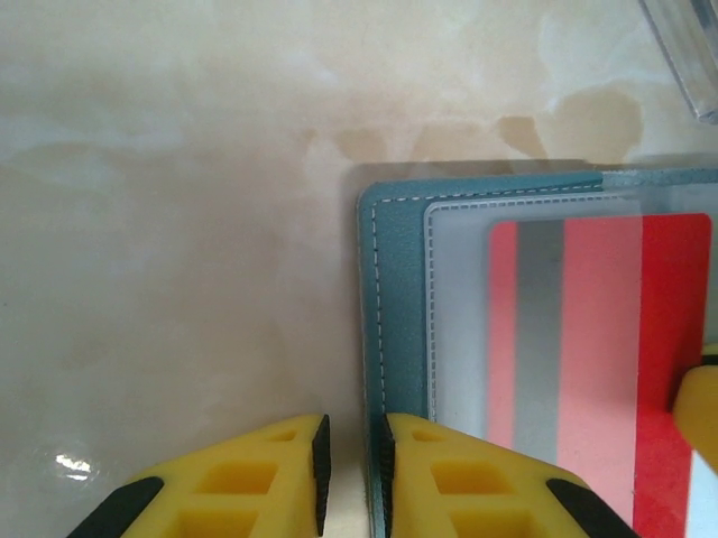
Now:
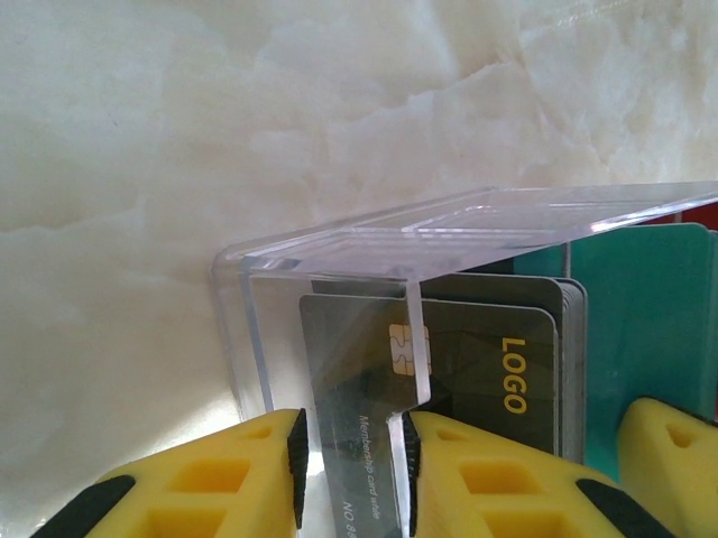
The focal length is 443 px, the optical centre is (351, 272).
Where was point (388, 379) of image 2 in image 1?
moved
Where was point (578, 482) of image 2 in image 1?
on the gripper
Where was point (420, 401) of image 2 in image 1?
moved
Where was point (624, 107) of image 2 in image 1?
out of view
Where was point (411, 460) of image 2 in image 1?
on the gripper
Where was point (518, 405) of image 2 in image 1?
moved
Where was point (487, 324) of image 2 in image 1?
moved
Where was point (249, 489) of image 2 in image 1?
on the gripper
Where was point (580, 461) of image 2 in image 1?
on the gripper
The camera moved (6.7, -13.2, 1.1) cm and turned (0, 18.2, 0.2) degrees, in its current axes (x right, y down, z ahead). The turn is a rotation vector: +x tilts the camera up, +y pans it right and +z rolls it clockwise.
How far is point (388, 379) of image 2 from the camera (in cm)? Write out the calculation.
Match in image 1: it moved, so can't triangulate
Depth ≈ 9.3 cm
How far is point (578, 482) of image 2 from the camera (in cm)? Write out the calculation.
Match in image 1: it moves with the camera, so can't triangulate
Depth ≈ 6.3 cm
